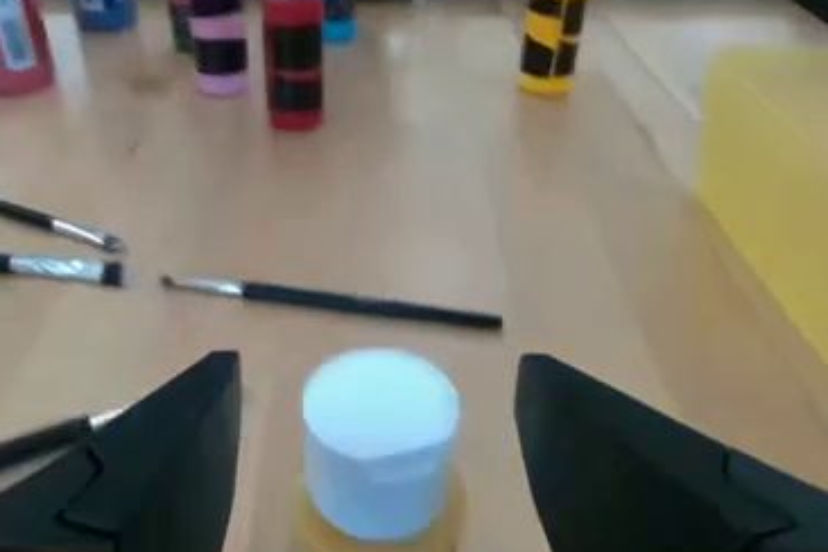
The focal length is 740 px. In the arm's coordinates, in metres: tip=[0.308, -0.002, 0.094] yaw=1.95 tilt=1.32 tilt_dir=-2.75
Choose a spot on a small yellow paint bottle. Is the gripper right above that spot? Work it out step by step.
Small yellow paint bottle: at (376, 503)
Spot straight below the gripper: (386, 459)
Offset right in the image ≈ -0.001 m
Offset up in the image ≈ -0.003 m
Image right, in the arm's axes = (cos(yaw), sin(yaw)) = (cos(1.95), sin(1.95)) = (-0.370, 0.929)
Image up, in the arm's axes = (-sin(yaw), cos(yaw)) = (-0.929, -0.370)
Move = offset right * image right + offset up * image up = -0.001 * (-0.370, 0.929) + (-0.003) * (-0.929, -0.370) = (0.003, 0.000) m
Target = tip + move = (0.308, -0.002) + (0.003, 0.000) = (0.311, -0.002) m
Length of the move = sqrt(0.003^2 + 0.000^2) = 0.003 m
Lined up (within 0.02 m)? 0.003 < 0.02, so yes
